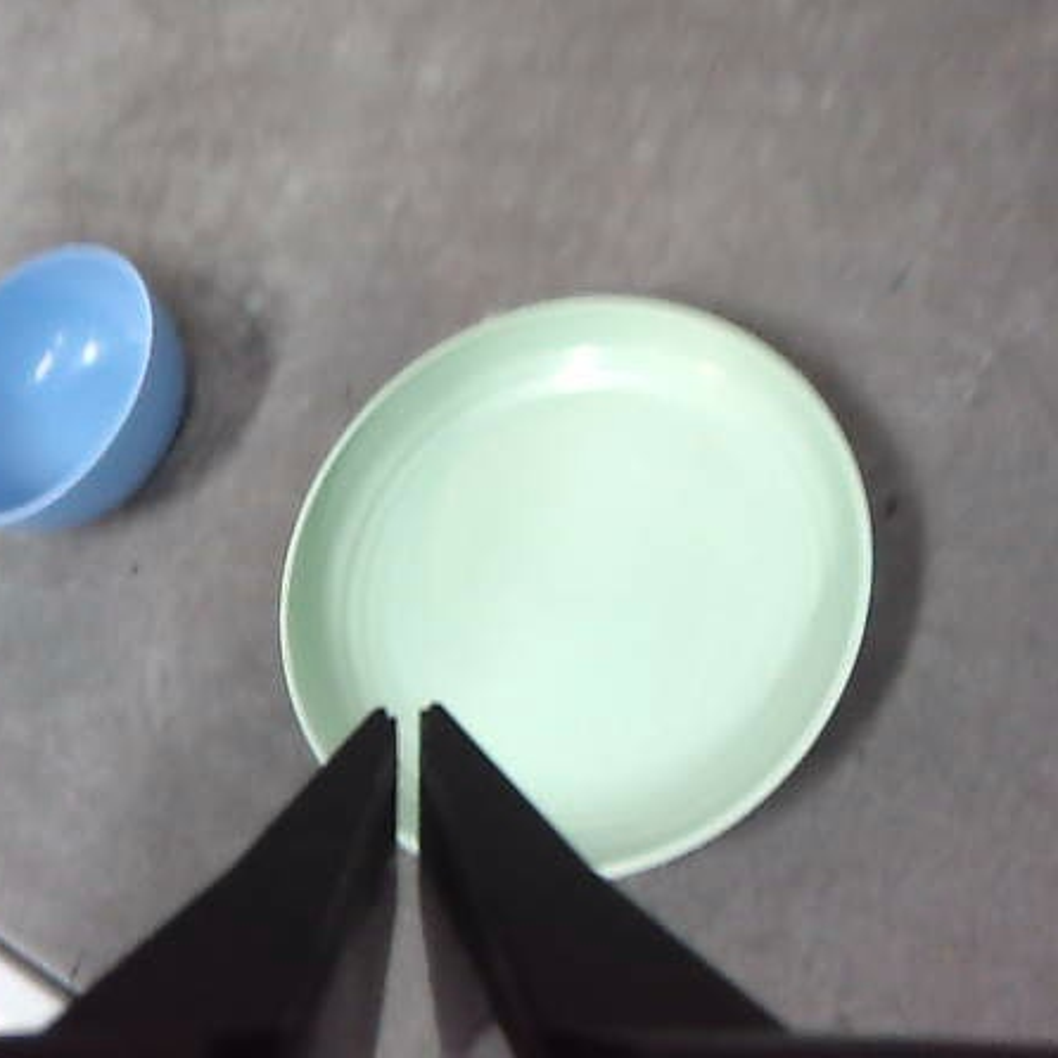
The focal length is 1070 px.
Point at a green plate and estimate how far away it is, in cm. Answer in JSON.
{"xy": [582, 534], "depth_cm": 36.9}
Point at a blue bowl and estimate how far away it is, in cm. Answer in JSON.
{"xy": [48, 404], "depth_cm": 52.0}
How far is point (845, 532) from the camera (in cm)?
31.5
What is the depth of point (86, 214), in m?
0.58
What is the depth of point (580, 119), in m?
0.45
